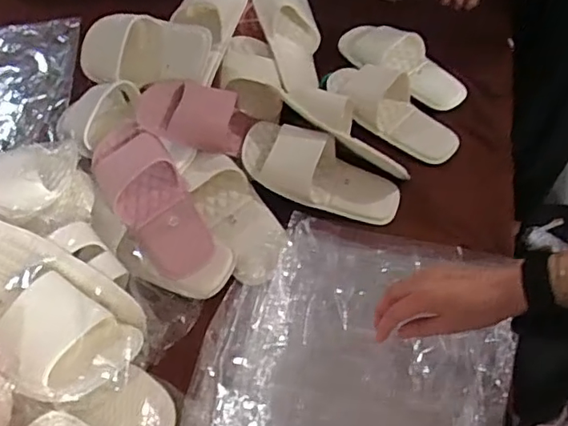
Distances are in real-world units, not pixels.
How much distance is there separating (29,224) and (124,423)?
0.259 meters

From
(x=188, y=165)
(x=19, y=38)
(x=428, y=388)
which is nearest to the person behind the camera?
(x=428, y=388)

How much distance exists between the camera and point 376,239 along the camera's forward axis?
28.39 inches

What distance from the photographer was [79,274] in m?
0.632

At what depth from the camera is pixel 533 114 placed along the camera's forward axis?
47.74 inches

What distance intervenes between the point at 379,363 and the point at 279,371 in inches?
4.46

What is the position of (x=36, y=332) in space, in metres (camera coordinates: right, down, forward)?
(-0.255, 0.123, 0.586)

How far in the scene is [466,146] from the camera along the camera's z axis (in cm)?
81.8

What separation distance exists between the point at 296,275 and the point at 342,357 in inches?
4.39

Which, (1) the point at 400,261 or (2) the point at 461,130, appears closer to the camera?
(1) the point at 400,261

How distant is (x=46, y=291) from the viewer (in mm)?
611

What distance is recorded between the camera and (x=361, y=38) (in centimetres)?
92.4

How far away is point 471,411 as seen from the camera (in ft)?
1.939

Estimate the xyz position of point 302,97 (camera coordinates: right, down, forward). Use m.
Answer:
(0.025, -0.153, 0.739)

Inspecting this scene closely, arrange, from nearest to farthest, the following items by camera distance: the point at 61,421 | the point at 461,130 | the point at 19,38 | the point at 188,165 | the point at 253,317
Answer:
the point at 61,421, the point at 253,317, the point at 188,165, the point at 461,130, the point at 19,38

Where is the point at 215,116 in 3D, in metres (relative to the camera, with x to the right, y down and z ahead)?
(-0.091, -0.130, 0.754)

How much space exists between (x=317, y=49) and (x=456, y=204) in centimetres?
33.5

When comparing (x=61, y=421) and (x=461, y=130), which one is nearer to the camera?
(x=61, y=421)

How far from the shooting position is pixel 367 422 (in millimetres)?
601

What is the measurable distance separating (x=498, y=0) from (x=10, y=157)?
78.4 centimetres

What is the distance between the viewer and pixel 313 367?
2.080 feet

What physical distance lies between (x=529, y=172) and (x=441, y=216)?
2.372ft

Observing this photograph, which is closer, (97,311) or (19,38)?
(97,311)
